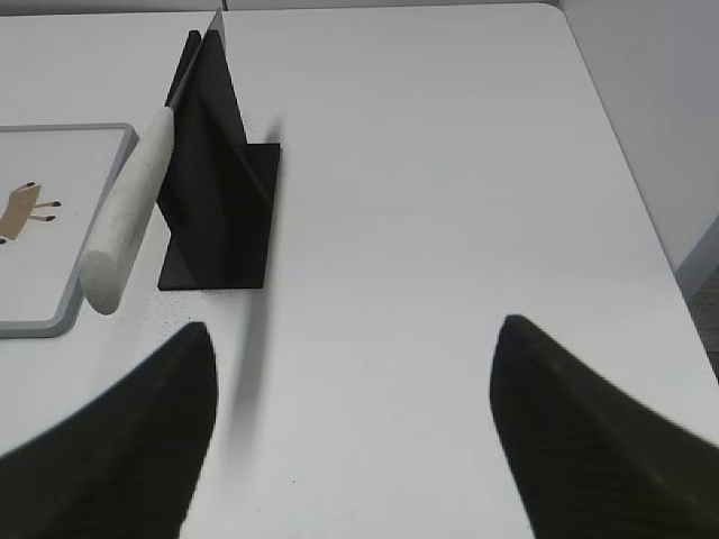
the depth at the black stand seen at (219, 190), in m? 0.408 metres
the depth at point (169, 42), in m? 0.609 metres
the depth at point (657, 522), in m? 0.064 metres
